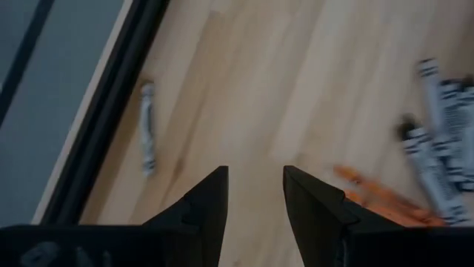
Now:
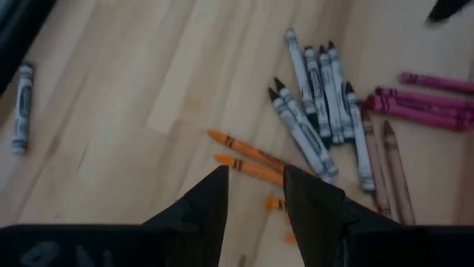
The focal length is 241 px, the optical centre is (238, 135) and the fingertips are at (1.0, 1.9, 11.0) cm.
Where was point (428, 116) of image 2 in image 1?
out of view
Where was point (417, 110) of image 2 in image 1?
out of view
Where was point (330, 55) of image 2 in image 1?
[472, 94]
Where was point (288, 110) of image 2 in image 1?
[419, 152]
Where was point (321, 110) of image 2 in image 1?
[457, 154]
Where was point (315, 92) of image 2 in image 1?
[451, 133]
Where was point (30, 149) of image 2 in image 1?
[157, 170]
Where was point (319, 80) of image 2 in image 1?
[458, 120]
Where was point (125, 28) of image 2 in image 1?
[243, 42]
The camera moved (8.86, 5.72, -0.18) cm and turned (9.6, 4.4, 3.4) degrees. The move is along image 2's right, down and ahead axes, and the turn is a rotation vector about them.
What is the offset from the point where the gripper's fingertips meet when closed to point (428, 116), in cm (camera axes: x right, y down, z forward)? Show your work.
Match in image 1: out of view, so can't triangulate
Depth by eye ≈ 19.0 cm
Right of the camera ≈ 15.2 cm
Down from the camera ≈ -1.6 cm
From the fingertips = (right, down, depth) - fingertips = (15.2, -1.6, 19.0) - (1.0, 1.9, 11.0) = (14.2, -3.5, 8.0) cm
Between the fingers? no
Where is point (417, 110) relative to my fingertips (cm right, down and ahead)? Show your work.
Match in image 1: out of view, so can't triangulate
Depth by eye ≈ 19.1 cm
Right of the camera ≈ 14.4 cm
Down from the camera ≈ -2.0 cm
From the fingertips = (right, down, depth) - fingertips = (14.4, -2.0, 19.1) - (1.0, 1.9, 11.0) = (13.4, -3.9, 8.1) cm
Between the fingers? no
